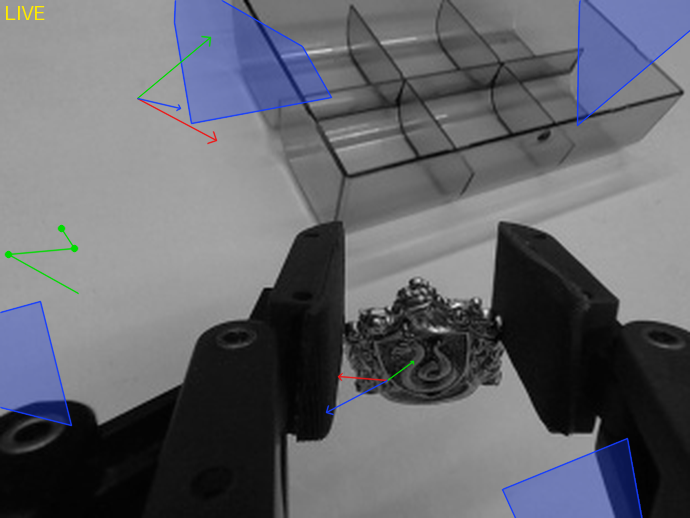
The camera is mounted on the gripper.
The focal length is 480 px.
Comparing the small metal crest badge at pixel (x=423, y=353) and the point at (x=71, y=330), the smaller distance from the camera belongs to the small metal crest badge at pixel (x=423, y=353).
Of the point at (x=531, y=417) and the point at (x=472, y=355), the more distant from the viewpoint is the point at (x=531, y=417).
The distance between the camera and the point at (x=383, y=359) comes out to 0.10 m.
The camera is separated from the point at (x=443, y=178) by 0.19 m.
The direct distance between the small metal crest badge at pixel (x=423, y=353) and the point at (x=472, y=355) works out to 0.01 m.
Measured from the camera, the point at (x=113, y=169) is 0.20 m away.
